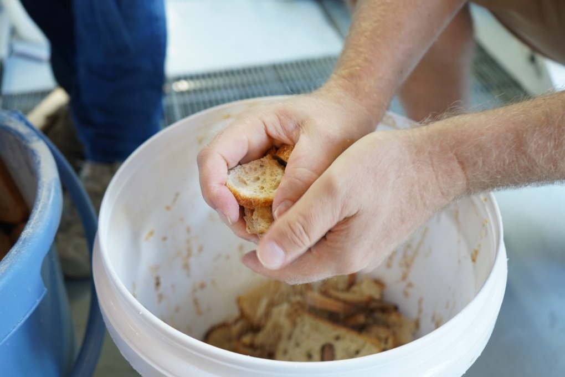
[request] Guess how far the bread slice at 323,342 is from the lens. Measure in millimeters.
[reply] 790
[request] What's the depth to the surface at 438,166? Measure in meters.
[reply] 0.610
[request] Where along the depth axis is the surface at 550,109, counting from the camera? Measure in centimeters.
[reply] 60.3
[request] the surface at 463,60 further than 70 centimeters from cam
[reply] Yes.
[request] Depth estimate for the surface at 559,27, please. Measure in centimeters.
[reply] 76.8
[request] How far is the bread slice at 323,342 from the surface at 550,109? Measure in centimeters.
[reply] 32.9
